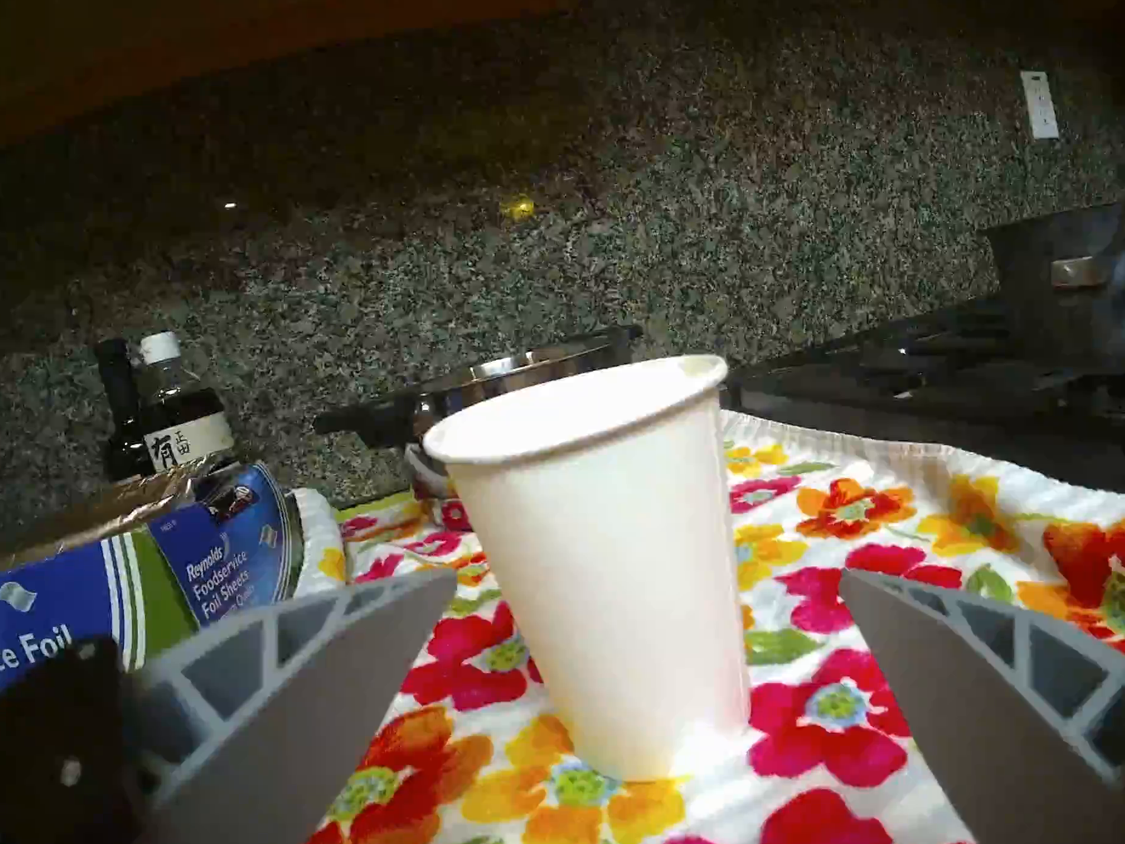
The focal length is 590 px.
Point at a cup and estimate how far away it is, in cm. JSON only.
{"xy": [589, 480], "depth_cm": 12.9}
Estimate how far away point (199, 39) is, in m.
0.435
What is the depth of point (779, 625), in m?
0.222
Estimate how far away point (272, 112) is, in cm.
51.8
